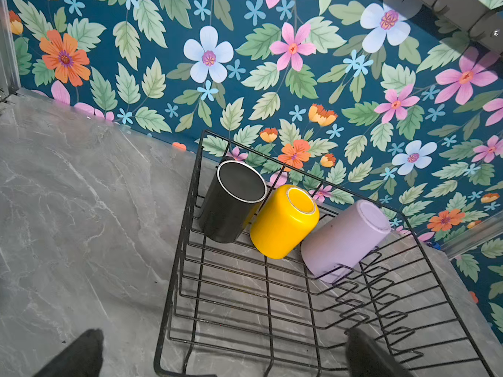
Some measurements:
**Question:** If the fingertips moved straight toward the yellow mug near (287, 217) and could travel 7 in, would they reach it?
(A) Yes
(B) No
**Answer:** B

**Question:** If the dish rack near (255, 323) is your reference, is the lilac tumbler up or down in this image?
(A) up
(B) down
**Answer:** A

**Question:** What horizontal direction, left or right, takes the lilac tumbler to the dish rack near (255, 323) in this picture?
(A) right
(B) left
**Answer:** B

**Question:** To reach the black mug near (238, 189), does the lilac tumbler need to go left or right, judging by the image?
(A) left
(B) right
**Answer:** A

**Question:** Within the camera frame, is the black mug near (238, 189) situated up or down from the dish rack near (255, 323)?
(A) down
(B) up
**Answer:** B

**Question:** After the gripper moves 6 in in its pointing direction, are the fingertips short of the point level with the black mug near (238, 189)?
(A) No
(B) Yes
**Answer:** B

